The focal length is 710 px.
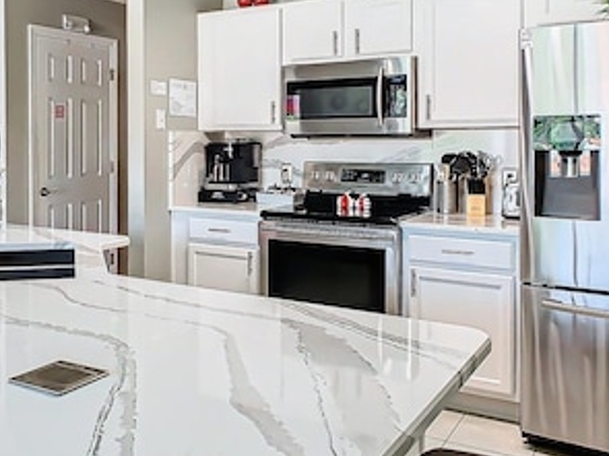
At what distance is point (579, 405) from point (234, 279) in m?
1.79

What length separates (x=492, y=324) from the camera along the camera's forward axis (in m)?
3.55

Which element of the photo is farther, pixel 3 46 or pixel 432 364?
pixel 3 46

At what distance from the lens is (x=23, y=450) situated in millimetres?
938

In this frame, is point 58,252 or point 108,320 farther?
point 58,252

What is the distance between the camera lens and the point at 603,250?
3145 mm

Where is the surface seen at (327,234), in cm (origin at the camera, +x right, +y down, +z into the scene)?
(10, 2, 381)

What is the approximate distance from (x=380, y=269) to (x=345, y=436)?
2672 mm

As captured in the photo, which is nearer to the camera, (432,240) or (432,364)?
(432,364)

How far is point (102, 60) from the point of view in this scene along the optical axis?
5623mm

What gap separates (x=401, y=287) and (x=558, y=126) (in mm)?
1073

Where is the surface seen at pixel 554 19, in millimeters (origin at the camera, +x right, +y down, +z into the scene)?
(1165, -1002, 3519)

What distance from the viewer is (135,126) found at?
12.8 feet

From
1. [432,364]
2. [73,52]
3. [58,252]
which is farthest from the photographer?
[73,52]

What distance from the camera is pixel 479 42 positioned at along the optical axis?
3669 millimetres

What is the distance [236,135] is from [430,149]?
1247 millimetres

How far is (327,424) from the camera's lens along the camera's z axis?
1.10 meters

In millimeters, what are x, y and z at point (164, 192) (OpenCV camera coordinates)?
(-838, -209, 4135)

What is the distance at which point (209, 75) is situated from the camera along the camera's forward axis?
433 cm

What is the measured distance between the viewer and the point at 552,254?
10.6 feet

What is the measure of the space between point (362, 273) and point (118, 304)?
212 cm

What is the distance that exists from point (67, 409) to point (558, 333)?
261 cm

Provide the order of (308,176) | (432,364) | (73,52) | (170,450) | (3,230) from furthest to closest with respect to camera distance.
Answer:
(73,52), (308,176), (3,230), (432,364), (170,450)
